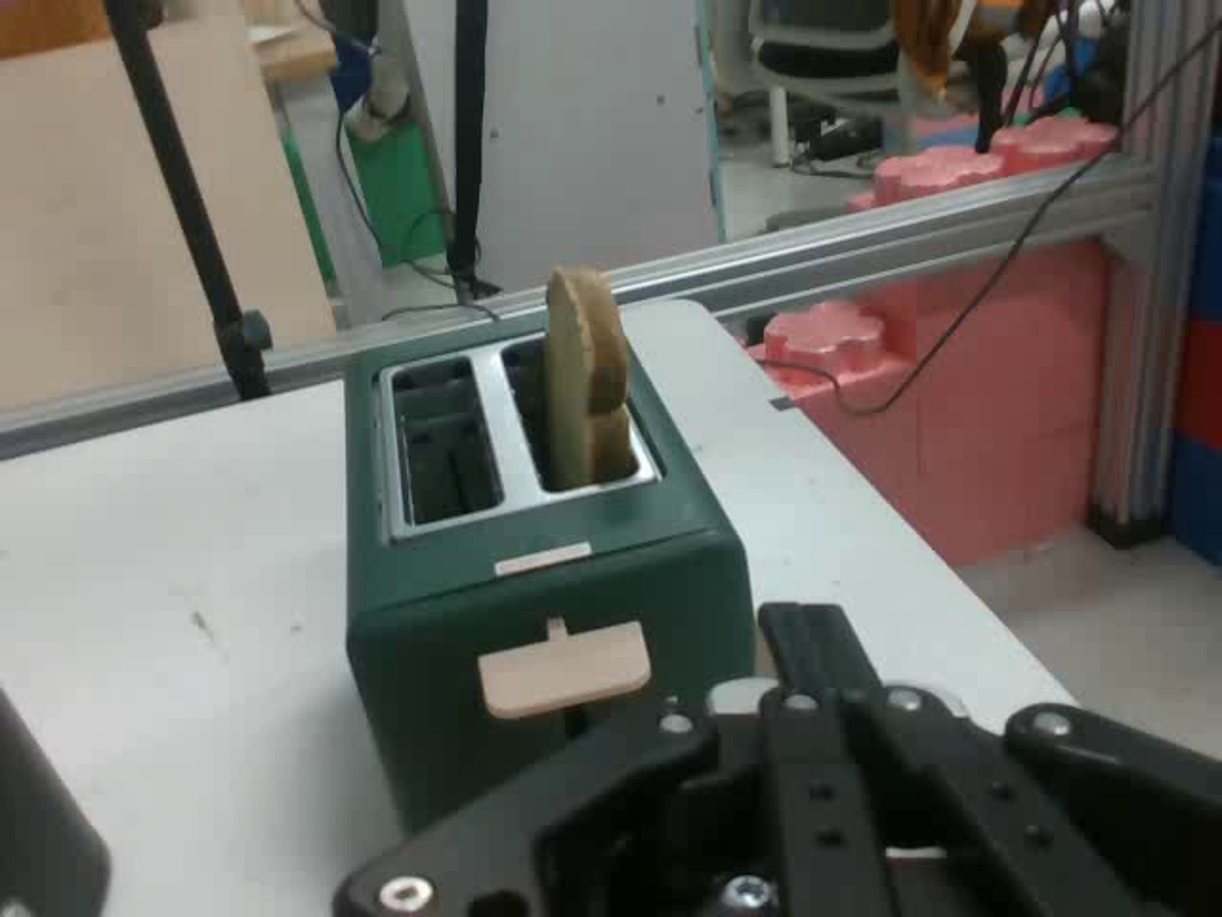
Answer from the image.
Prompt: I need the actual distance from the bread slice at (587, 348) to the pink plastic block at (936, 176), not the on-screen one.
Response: I get 0.950 m.

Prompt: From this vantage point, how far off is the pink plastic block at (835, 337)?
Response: Approximately 1.266 m.

